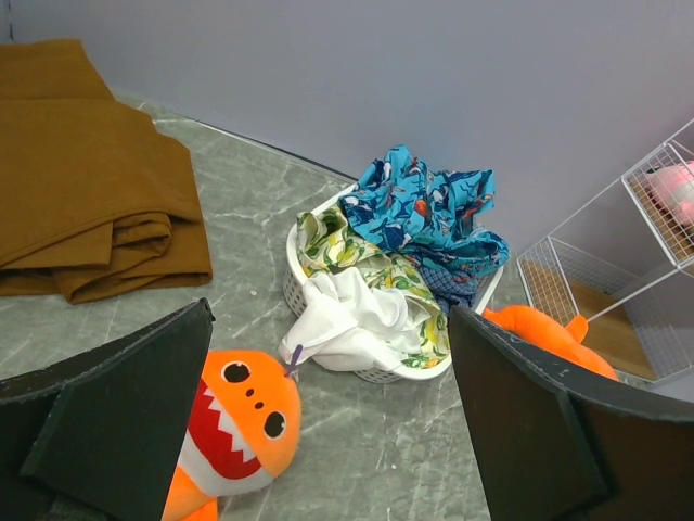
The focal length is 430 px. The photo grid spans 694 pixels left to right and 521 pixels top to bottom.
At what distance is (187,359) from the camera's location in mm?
128

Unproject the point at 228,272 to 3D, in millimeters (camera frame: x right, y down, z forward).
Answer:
(-143, 12, 517)

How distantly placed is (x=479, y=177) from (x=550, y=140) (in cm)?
14.3

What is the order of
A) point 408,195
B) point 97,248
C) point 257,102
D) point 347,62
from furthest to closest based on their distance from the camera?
1. point 257,102
2. point 347,62
3. point 408,195
4. point 97,248

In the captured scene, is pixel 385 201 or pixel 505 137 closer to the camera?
pixel 385 201

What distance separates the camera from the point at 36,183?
401mm

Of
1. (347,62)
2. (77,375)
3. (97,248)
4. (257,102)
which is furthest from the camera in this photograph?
(257,102)

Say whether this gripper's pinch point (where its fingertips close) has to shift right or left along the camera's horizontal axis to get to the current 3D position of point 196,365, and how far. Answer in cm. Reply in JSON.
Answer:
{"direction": "left", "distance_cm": 4.2}

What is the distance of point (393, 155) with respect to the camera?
2.064 feet

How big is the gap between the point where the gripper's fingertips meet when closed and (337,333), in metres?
0.28

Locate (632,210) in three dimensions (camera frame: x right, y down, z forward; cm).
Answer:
(53.1, -9.8, 77.7)

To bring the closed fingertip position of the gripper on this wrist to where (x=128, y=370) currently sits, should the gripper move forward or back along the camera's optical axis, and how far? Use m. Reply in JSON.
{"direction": "back", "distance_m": 0.055}

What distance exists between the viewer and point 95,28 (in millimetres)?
545

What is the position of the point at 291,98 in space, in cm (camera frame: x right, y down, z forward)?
(-8.1, -24.6, 63.1)

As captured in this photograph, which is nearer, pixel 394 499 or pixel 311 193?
pixel 394 499

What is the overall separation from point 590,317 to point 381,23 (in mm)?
669

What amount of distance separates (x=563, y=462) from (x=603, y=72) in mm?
680

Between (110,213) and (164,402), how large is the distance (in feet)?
1.16

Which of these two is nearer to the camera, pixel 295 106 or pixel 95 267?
pixel 95 267

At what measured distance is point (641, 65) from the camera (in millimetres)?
580

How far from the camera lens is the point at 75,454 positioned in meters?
0.08

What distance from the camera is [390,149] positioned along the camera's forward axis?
0.64 m

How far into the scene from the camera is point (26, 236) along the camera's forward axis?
0.38 meters

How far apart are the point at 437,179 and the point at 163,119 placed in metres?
0.42

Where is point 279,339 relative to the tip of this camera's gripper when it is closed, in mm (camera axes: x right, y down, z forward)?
(-72, 71, 348)

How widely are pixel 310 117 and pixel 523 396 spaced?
0.63 meters

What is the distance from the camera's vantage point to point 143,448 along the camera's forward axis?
0.332 ft
